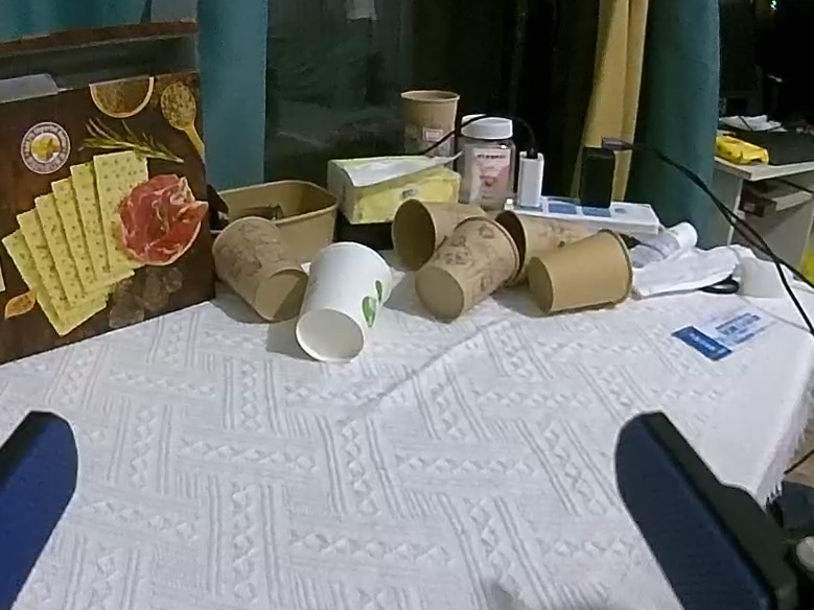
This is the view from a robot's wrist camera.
Operator: Name the wider object in real life: the plain cup seen at column 580, row 275 or the brown cracker box seen at column 12, row 194.
a: the brown cracker box b: the plain cup
Robot: a
Operator: State which way the plain cup seen at column 580, row 275 must move sideways for it to be horizontally centred in the photo.
a: right b: left
Robot: b
Operator: Direction in the image for moving the white paper cup seen at column 348, row 289 to the brown cracker box seen at column 12, row 194? Select up or down.
a: down b: up
Robot: b
